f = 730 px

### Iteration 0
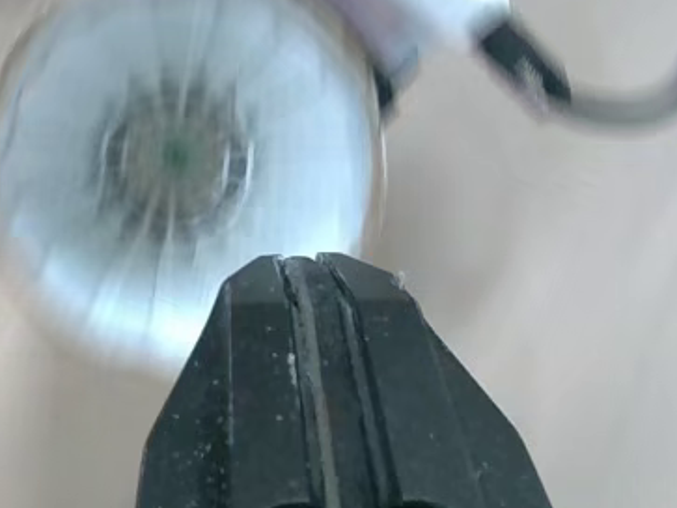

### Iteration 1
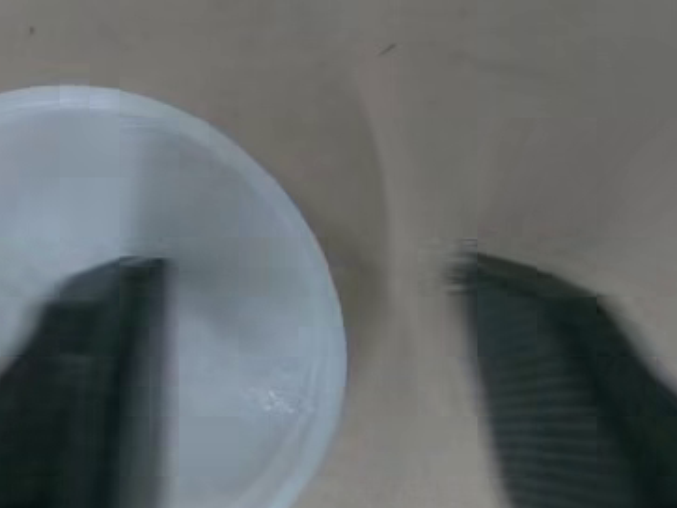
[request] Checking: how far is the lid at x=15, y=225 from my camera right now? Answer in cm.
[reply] 9.5 centimeters
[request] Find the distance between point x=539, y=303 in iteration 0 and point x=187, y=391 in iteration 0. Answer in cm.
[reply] 30.2 centimeters
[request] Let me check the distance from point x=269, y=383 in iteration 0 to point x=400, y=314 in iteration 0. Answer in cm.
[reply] 1.7 centimeters
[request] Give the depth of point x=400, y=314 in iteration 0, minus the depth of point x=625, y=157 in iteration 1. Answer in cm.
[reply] -2.6 centimeters
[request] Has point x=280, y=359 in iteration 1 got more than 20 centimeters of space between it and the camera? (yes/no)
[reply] No
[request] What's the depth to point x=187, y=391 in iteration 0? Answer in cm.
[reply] 6.8 centimeters
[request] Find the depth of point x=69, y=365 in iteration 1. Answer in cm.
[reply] 6.6 centimeters
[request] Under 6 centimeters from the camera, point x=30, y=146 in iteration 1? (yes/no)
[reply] No
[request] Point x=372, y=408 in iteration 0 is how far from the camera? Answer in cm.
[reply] 6.4 centimeters
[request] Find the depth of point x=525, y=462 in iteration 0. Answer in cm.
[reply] 6.7 centimeters
